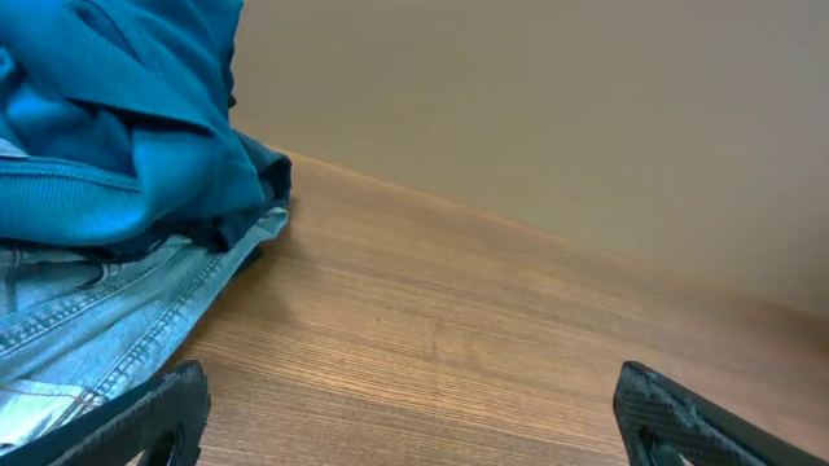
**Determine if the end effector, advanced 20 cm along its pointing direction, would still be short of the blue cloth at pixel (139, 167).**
No

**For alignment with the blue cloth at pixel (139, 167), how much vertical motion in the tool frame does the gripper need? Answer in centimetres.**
1.3 up

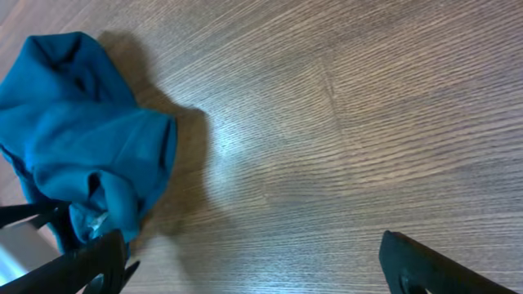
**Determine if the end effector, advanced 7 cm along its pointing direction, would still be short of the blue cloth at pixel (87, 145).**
Yes

